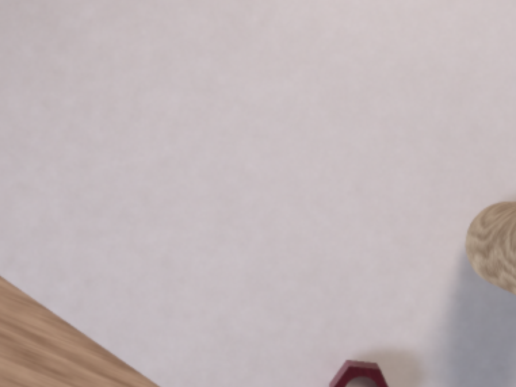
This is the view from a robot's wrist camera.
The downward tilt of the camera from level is 89 deg.
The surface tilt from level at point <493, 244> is 90 deg.
